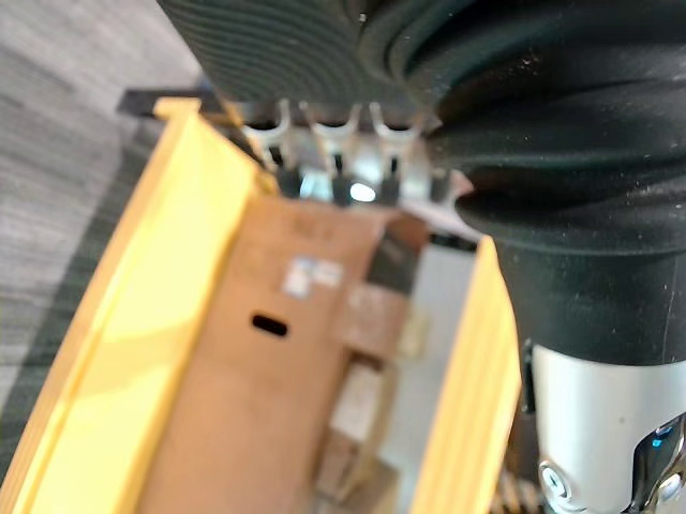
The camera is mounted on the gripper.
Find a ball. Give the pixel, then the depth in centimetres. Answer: I can't see the ball here.
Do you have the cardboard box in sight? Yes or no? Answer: yes
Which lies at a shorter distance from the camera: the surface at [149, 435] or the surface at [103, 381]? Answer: Of the surface at [149, 435] and the surface at [103, 381], the lower depth value goes to the surface at [103, 381].
